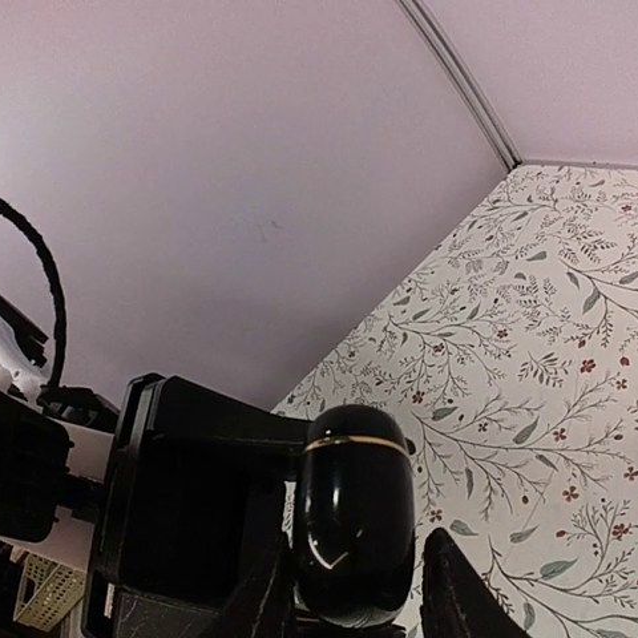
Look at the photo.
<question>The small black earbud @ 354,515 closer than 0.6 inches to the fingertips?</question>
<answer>nope</answer>
